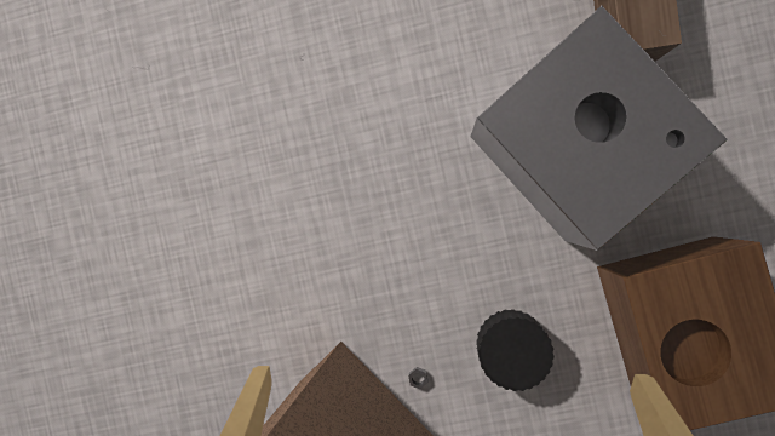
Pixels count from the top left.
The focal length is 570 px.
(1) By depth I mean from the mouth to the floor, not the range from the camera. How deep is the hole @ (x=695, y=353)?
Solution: approximately 1.1 cm
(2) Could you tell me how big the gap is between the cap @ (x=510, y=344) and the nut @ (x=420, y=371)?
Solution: approximately 3.0 cm
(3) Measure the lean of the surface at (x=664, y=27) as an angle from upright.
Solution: approximately 90 degrees
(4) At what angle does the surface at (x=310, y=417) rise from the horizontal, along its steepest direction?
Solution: approximately 90 degrees
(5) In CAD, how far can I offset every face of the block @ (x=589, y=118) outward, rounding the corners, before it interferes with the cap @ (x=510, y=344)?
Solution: approximately 4.3 cm
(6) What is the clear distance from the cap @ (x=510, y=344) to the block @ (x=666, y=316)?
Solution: approximately 3.5 cm
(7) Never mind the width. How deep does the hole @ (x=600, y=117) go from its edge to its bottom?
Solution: approximately 2.4 cm
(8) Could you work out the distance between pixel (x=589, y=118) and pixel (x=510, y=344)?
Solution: approximately 11.5 cm
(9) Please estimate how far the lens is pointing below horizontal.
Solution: approximately 84 degrees
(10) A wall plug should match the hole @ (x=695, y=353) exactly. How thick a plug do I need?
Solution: approximately 3.0 cm
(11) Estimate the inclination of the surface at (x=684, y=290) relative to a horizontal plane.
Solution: approximately 0 degrees
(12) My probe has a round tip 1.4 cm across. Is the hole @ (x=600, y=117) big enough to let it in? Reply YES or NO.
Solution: YES
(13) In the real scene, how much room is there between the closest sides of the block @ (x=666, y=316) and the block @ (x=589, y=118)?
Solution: approximately 2.1 cm
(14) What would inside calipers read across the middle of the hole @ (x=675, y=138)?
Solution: approximately 0.7 cm
